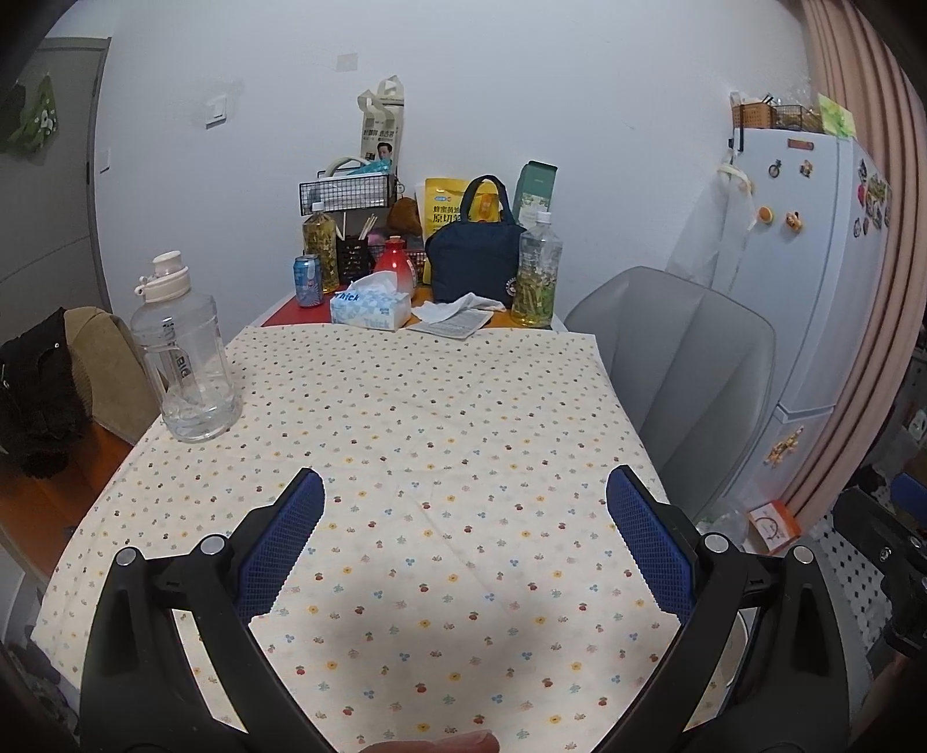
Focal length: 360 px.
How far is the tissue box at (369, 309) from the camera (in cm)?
66.5
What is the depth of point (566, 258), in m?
1.066
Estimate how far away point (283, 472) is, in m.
0.338
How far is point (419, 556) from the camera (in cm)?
27.4
